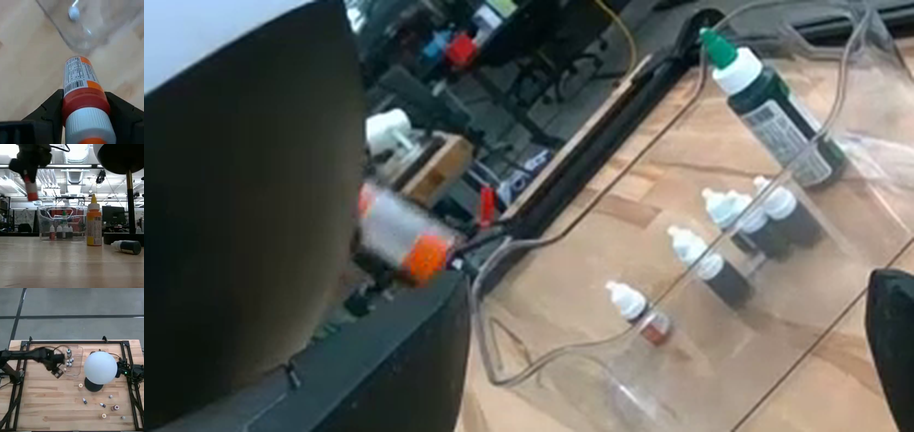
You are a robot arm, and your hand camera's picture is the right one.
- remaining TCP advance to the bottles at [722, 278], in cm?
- Approx. 21.3 cm.
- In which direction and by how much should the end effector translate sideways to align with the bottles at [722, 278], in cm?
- Roughly 3.9 cm to the right for the bottles at [722, 278].
